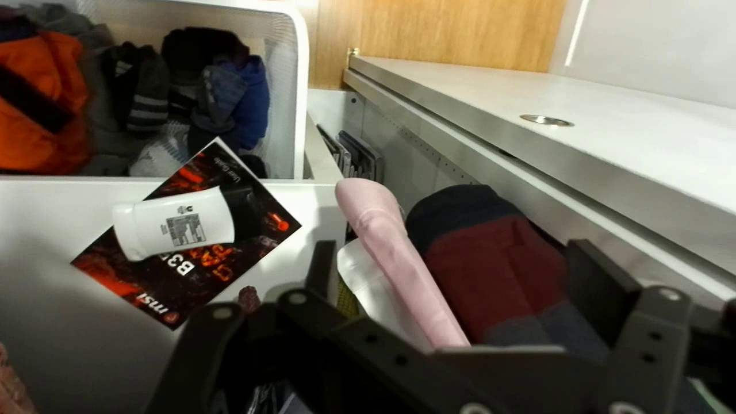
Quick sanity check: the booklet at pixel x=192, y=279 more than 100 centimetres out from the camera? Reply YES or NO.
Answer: NO
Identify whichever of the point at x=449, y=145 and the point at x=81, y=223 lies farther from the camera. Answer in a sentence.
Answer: Looking at the point at x=449, y=145 and the point at x=81, y=223, the one further back is the point at x=449, y=145.
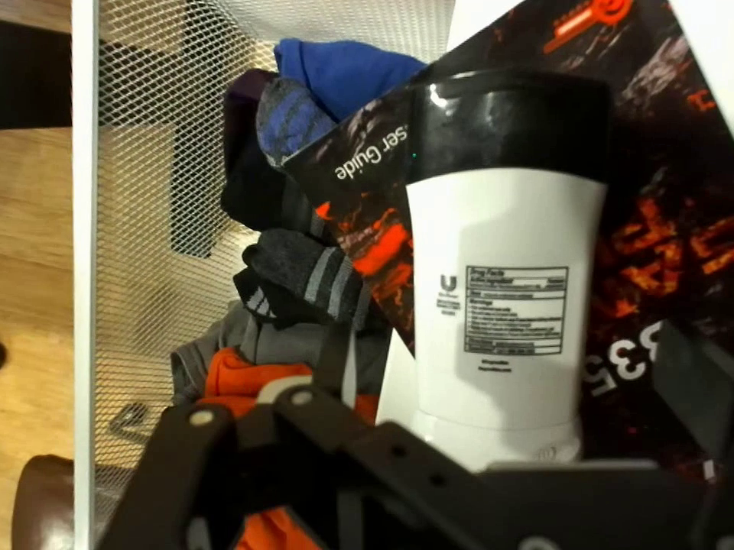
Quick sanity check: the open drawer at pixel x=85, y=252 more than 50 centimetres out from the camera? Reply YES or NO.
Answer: NO
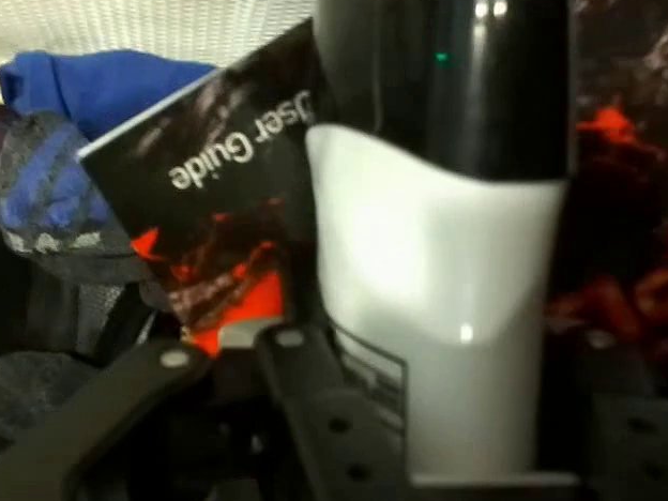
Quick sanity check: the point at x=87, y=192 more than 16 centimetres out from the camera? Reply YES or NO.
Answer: YES
